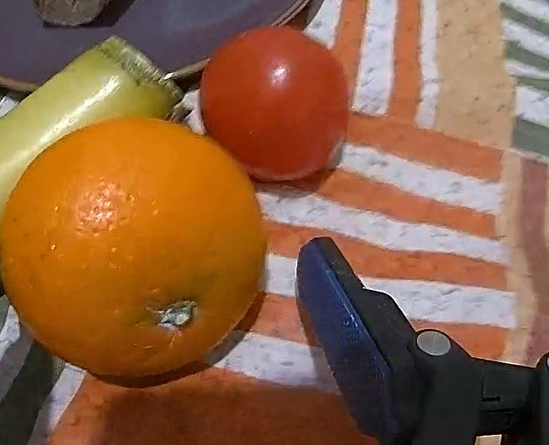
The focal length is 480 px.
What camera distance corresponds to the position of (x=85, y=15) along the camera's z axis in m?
0.173

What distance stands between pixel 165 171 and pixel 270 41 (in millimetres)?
60

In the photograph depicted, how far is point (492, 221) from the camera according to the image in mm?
161

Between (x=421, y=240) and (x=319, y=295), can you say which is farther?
(x=421, y=240)

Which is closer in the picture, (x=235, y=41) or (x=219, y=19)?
(x=235, y=41)

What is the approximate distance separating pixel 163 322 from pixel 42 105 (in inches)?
2.76

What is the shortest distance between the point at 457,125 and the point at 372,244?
5.8 centimetres

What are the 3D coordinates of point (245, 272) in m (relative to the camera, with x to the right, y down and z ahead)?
(-0.006, 0.011, 0.108)

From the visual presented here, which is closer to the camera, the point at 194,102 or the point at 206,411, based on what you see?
the point at 206,411

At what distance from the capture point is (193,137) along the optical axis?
0.106 m

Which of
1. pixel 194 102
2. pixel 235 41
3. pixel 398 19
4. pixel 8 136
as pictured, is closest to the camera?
pixel 8 136

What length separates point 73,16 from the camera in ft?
0.571

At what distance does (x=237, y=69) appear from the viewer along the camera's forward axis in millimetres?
132

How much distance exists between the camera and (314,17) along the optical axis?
0.604 feet

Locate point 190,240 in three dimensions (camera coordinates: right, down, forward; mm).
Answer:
(-16, 4, 96)

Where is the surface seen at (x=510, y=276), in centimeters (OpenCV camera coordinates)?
(7.7, 2.0, 14.3)

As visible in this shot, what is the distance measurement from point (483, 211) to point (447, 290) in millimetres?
38

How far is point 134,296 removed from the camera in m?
0.094

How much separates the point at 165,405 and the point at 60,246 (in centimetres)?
5.6

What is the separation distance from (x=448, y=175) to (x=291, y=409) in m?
0.094

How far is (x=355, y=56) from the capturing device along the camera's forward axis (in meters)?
0.176

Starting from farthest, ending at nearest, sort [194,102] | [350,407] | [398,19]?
[398,19], [194,102], [350,407]

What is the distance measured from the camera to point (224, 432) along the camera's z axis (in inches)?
4.69
